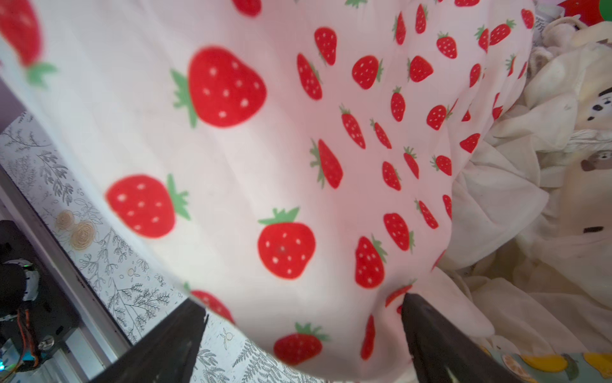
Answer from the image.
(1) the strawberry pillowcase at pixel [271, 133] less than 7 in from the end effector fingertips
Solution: Yes.
